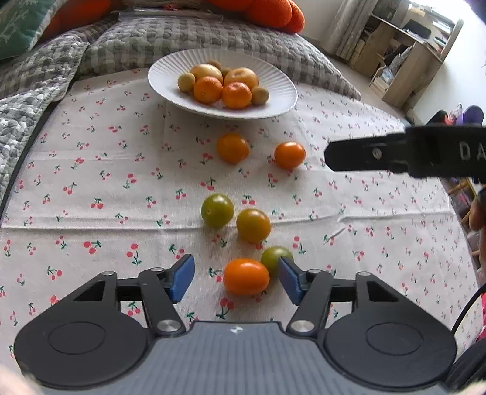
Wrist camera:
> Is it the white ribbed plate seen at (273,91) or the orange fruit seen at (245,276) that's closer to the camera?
the orange fruit
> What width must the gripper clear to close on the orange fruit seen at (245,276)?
3.6cm
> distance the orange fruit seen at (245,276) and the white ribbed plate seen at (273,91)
27.1cm
